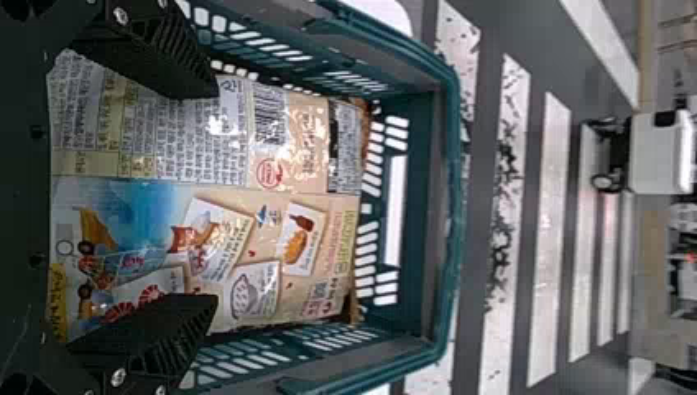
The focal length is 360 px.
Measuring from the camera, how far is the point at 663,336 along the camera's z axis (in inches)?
191.87

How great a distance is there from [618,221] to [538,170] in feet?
8.735

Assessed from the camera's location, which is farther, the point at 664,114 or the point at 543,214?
the point at 664,114

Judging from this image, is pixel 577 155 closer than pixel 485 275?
No

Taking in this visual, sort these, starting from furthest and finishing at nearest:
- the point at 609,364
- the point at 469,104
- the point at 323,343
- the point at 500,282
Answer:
1. the point at 609,364
2. the point at 500,282
3. the point at 469,104
4. the point at 323,343

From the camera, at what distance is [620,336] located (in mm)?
4547

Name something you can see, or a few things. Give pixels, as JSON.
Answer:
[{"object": "green-blue crate", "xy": [447, 214]}, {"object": "printed snack bag", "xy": [272, 165]}]

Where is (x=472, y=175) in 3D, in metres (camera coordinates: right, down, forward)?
(0.707, -0.117, 2.031)

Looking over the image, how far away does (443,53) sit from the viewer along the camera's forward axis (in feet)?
5.963

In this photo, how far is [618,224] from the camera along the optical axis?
14.480ft

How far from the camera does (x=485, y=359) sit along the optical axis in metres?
2.171

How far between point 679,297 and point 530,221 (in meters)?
6.594

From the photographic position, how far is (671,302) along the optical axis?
22.962 ft

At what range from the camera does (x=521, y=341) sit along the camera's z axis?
2521 mm

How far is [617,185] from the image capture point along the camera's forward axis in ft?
11.500

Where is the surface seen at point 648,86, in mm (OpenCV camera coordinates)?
(4307, -1573, 5071)

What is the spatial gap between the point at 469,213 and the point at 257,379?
1.969 meters

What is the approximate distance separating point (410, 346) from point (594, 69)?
14.454 feet
